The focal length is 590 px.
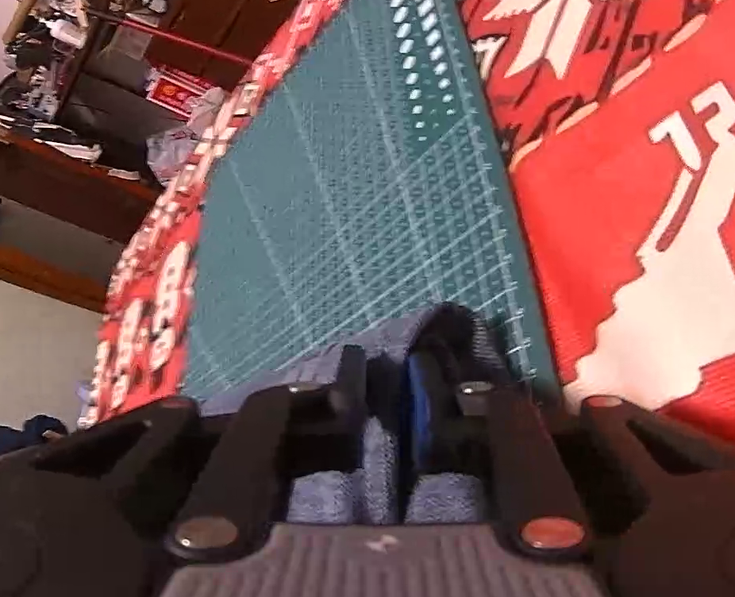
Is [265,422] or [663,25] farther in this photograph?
[663,25]

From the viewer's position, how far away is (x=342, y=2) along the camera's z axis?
0.434m

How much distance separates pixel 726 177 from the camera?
13.9cm

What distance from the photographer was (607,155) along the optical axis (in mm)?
177

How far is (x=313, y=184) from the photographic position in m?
0.351

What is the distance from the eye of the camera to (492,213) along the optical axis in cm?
21.5

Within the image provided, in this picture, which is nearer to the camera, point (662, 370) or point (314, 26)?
point (662, 370)

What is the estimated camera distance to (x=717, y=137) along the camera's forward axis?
0.143 m

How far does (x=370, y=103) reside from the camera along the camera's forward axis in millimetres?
326

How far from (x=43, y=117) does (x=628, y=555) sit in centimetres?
291.7

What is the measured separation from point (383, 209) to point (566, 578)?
23.9 cm

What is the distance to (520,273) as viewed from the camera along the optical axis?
0.195 m

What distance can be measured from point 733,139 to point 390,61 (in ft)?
0.727

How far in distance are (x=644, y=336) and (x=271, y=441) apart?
0.376 ft

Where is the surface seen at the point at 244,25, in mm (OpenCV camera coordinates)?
(-451, -968, 1944)

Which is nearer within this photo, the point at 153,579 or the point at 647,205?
the point at 153,579

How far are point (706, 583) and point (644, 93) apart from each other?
0.539 ft

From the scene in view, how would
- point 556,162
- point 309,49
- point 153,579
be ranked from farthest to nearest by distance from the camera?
point 309,49, point 556,162, point 153,579

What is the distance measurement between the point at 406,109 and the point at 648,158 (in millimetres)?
153

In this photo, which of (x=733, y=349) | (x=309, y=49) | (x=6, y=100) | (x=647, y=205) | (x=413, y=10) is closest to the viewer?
(x=733, y=349)

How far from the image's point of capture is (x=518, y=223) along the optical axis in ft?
0.668

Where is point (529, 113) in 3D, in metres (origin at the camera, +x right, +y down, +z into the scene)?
(0.062, -0.070, 0.214)

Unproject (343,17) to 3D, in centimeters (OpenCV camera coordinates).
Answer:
(-1.9, -20.6, 40.4)
